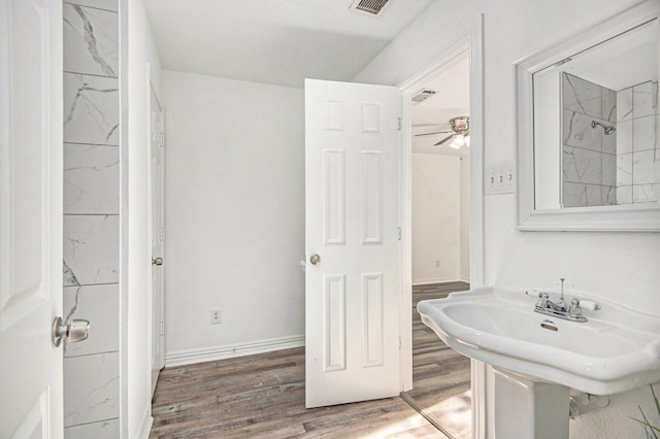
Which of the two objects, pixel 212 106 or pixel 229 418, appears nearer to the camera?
pixel 229 418

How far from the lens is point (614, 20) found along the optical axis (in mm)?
1104

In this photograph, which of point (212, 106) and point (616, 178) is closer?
point (616, 178)

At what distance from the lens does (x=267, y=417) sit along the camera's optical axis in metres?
2.04

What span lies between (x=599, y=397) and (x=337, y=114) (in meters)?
1.87

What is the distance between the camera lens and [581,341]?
1.08 m

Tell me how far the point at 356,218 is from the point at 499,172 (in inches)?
37.0

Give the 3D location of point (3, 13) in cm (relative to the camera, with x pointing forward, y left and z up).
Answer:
(52, 50, 31)

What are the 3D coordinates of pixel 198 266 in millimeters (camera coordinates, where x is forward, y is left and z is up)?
(2896, 1123, -401)

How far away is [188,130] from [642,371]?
3044 millimetres

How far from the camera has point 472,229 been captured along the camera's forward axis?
5.53 feet

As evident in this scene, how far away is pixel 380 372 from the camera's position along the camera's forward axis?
2.25m

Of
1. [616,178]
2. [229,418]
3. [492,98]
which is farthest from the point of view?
[229,418]

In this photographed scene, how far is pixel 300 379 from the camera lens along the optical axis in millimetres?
2521

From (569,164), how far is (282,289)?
247 cm

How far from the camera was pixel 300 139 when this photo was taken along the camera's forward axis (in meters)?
3.21

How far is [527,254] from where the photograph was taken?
4.63ft

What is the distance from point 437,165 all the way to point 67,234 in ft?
18.9

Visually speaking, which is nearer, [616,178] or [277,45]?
[616,178]

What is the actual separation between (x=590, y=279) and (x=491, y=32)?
3.81 feet

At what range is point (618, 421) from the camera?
1122 mm

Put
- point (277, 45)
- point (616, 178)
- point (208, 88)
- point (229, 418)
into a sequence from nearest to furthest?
point (616, 178), point (229, 418), point (277, 45), point (208, 88)

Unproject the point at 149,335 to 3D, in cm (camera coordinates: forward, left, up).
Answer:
(200, 107, -69)
